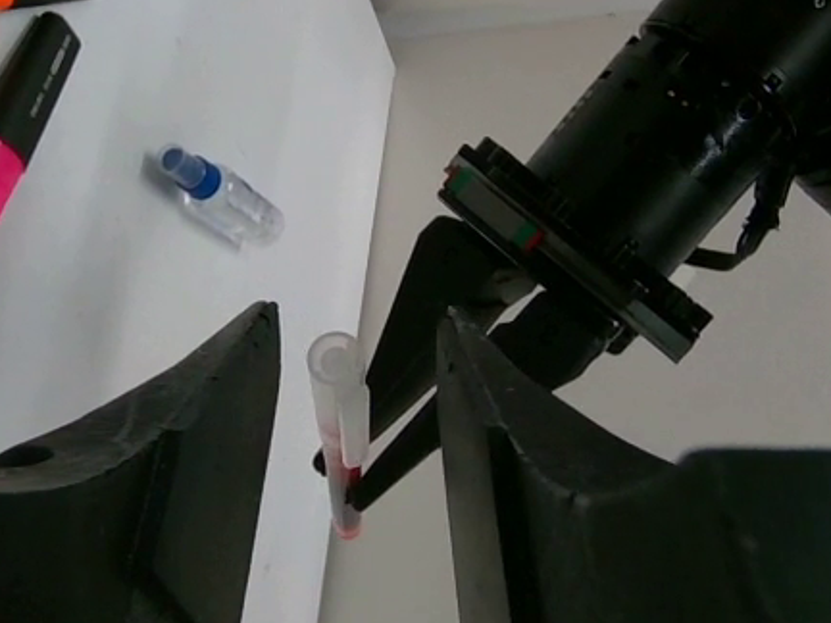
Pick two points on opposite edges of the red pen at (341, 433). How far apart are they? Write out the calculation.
Real size: about 1.2 cm
Edges: (320, 437), (368, 430)
Size in pixels = sqrt((368 - 320)^2 + (437 - 430)^2) = 49 px
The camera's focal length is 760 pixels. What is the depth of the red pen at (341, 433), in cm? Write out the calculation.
Distance from the camera = focal length * real size / size in pixels = 760 * 1.2 / 49 = 18.6 cm
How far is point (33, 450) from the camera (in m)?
0.078
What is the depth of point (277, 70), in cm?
59.0
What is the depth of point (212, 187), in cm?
44.2
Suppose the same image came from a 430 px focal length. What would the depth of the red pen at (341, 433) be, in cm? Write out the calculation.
Distance from the camera = focal length * real size / size in pixels = 430 * 1.2 / 49 = 10.5 cm
